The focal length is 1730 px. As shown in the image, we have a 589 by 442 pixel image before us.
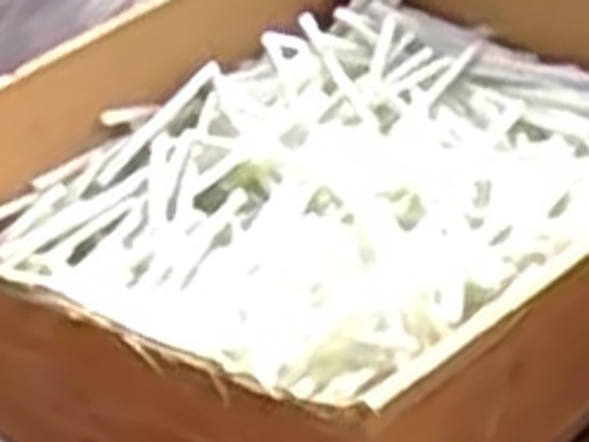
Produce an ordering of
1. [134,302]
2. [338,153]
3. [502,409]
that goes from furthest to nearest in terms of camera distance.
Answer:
1. [338,153]
2. [134,302]
3. [502,409]

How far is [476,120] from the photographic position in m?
0.73

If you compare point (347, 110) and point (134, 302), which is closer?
point (134, 302)

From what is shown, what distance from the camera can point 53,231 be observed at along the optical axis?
27.01 inches

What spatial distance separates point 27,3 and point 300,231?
1.660 feet

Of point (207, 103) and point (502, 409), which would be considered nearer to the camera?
point (502, 409)

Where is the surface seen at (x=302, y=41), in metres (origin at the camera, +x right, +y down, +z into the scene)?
(0.003, -0.078, 0.762)

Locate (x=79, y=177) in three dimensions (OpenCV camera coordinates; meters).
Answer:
(-0.087, -0.018, 0.702)

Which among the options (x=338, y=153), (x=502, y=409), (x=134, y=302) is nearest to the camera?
(x=502, y=409)

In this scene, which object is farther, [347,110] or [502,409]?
[347,110]

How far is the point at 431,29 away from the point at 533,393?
0.25 m

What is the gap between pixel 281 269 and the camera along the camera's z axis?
2.052 feet

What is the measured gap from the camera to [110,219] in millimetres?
691

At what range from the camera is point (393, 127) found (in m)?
0.73

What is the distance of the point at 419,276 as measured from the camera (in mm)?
593

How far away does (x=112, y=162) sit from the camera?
2.334 ft

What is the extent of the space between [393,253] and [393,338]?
50mm

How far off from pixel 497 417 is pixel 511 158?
0.536 ft

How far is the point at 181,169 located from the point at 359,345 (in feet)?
0.55

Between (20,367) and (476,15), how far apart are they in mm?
293

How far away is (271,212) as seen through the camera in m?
0.67

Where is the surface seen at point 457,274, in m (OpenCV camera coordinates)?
(0.055, 0.018, 0.601)

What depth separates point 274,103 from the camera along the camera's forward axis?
0.73 metres
